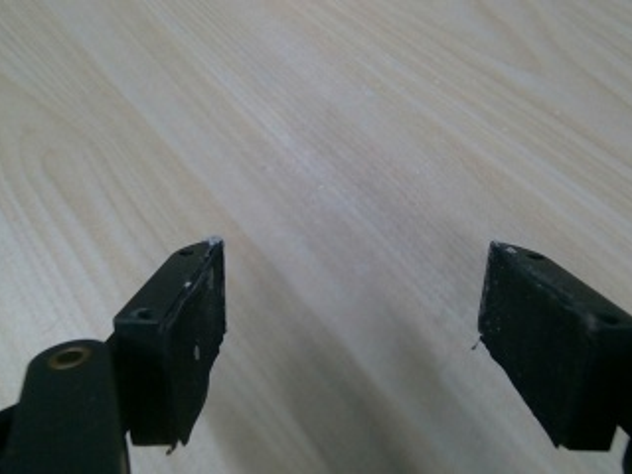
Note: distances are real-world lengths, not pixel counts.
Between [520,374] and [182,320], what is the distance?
6.5cm

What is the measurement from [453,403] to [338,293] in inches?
1.78

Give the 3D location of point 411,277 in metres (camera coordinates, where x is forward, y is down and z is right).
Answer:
(0.136, 0.013, 0.030)

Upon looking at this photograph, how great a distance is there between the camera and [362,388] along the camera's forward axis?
12.3cm

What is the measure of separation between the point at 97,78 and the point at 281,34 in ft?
0.25

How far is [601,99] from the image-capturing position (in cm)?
16.3

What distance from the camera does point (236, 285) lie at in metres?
0.14

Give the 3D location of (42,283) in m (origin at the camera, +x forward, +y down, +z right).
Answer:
(0.134, 0.015, -0.087)

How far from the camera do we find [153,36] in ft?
0.58

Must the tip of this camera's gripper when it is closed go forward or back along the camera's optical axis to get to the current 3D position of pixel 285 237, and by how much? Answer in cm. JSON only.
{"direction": "forward", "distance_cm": 2.9}

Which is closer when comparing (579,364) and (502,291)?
(579,364)

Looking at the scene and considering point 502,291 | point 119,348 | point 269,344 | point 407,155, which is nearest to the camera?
point 119,348

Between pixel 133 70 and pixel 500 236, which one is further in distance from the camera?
pixel 133 70

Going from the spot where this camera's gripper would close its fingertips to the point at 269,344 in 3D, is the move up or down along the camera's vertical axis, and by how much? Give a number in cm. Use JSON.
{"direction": "down", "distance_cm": 2.4}

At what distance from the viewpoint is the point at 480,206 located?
5.74 inches

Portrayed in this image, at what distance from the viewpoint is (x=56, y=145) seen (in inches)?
6.11

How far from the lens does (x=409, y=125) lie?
0.16 m

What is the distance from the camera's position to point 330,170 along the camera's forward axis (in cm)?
15.1

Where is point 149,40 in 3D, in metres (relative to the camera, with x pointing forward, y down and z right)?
(0.176, -0.081, -0.069)

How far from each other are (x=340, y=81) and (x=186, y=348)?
0.416 ft

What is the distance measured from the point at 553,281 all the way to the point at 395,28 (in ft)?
0.45

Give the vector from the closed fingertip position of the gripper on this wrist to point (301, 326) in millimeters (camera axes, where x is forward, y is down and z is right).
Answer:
(17, 19, -12)

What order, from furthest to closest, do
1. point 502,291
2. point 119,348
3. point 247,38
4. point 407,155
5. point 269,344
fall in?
point 247,38 > point 407,155 > point 269,344 > point 502,291 > point 119,348

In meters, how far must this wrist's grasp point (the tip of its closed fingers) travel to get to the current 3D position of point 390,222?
0.04

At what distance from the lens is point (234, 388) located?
0.402 feet

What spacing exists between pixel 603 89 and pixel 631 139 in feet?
0.08
